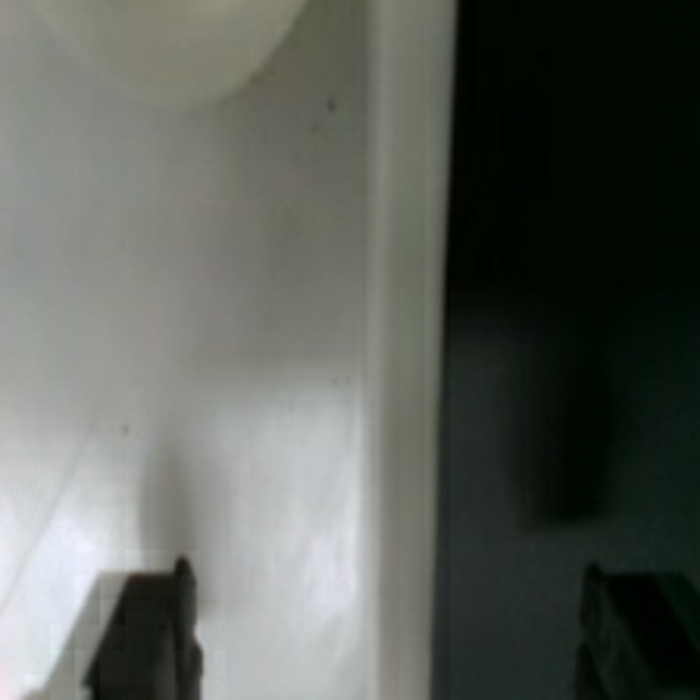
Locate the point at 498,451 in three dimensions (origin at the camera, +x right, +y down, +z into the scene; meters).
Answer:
(0.028, 0.012, 0.098)

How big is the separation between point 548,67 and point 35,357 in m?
0.094

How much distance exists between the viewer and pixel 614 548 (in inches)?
4.10

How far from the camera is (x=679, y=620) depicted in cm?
7.4

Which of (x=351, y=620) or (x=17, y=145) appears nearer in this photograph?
(x=17, y=145)

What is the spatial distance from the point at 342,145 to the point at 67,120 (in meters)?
0.045

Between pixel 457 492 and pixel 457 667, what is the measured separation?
25 mm

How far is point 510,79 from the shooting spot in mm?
84

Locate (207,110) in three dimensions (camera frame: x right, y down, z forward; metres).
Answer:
(-0.024, -0.022, 0.081)

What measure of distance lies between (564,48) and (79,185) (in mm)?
82

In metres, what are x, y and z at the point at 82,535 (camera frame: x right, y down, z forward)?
(-0.053, 0.021, 0.097)

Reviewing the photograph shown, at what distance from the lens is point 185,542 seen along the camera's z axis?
0.098m

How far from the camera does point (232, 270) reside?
87 millimetres

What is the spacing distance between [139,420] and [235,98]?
0.127ft

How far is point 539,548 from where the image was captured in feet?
0.339

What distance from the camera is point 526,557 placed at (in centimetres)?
10.4

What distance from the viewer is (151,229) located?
0.085 m

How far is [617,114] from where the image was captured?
85mm

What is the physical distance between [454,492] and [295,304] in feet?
0.126
